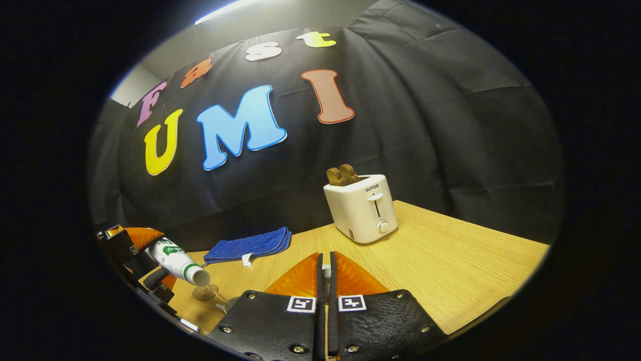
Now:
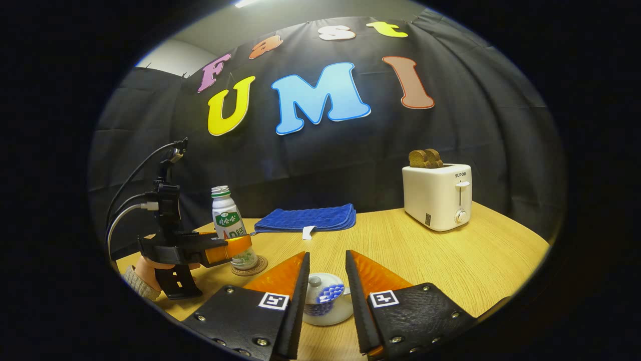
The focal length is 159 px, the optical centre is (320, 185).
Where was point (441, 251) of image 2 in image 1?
[366, 265]
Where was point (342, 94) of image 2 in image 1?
[259, 121]
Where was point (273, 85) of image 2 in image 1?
[198, 118]
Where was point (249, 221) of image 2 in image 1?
[198, 255]
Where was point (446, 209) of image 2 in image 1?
[364, 223]
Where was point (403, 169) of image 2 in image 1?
[324, 188]
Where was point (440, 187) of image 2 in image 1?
[353, 204]
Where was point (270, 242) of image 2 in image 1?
[218, 271]
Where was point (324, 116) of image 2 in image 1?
[244, 147]
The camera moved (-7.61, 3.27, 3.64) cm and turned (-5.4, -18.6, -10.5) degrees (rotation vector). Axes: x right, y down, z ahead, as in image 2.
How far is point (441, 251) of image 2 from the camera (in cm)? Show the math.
Match in image 1: (366, 265)
Lens distortion: too large to triangulate
Depth: about 19.5 cm
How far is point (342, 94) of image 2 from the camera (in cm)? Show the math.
Match in image 1: (259, 121)
Lens distortion: too large to triangulate
Depth: about 49.5 cm
